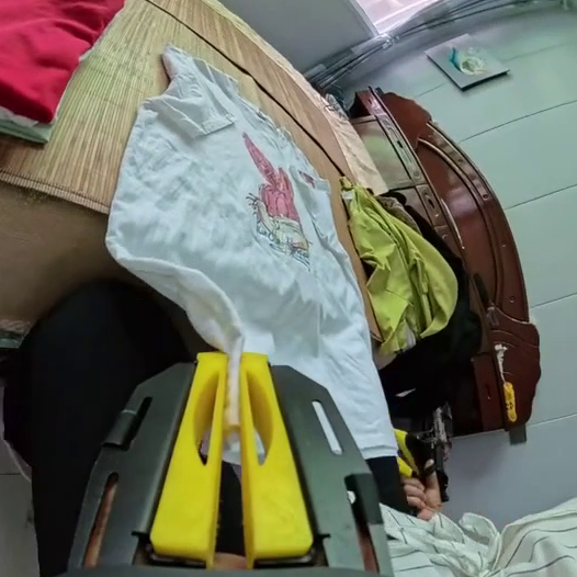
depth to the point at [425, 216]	1.902 meters
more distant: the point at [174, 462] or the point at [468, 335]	the point at [468, 335]
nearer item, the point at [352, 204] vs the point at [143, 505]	the point at [143, 505]
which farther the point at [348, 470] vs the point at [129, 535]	the point at [348, 470]
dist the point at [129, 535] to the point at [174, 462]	0.023 meters
